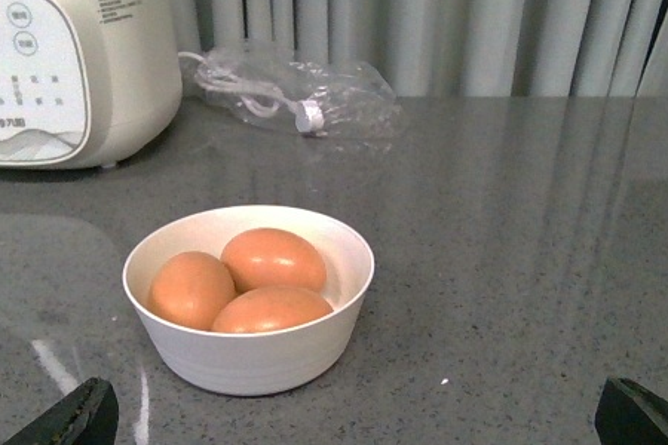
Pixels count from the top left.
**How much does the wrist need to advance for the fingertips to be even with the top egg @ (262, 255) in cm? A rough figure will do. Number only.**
19

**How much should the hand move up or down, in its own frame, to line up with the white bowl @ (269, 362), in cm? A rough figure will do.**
down by 9

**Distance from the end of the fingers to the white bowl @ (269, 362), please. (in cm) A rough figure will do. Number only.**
15

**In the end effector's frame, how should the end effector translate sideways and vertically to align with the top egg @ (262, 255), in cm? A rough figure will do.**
left by 3, down by 8

